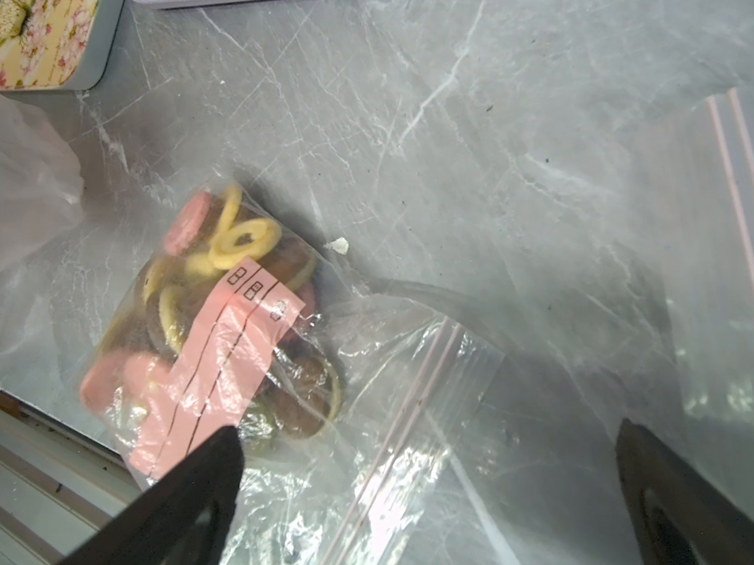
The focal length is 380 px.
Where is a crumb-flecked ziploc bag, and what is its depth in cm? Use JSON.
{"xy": [243, 337], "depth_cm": 14.5}
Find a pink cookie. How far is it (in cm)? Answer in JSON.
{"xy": [185, 230], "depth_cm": 17.6}
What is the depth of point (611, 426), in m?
0.129
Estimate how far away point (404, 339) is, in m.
0.160
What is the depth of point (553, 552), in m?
0.129
